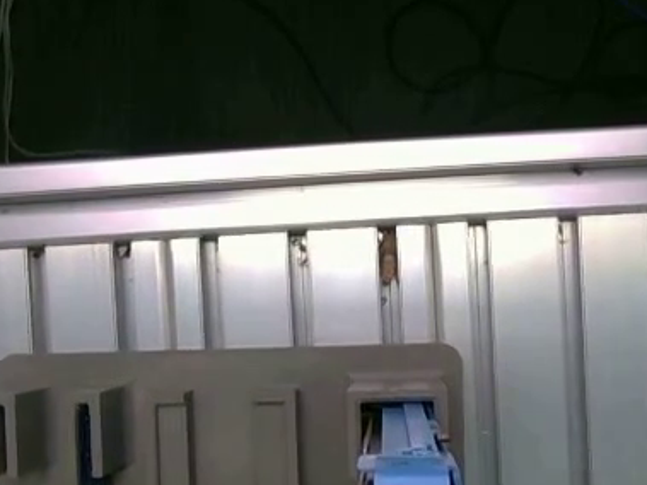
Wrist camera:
Where along the depth axis is the surface at <45, 65>, counting from the camera, in m? Just the number. 1.238
What depth would a depth sensor at the camera report for the surface at <538, 163>, in m? Just the number. 0.295
How much further from the lens than the surface at <11, 219> is the surface at <113, 28>, in m? Just the number. 0.908
What's the range from the camera to the surface at <202, 72>, in m? Just the number. 1.201
Find the real distance, not the image one, between the surface at <11, 219> and the surface at <613, 219>. Report lengths in m. Just the number. 0.270
Which is the more distant of the surface at <330, 91> and the surface at <613, 219>? surface at <330, 91>
Distance, the surface at <330, 91> to the surface at <538, 163>, in m? Just the number. 0.905
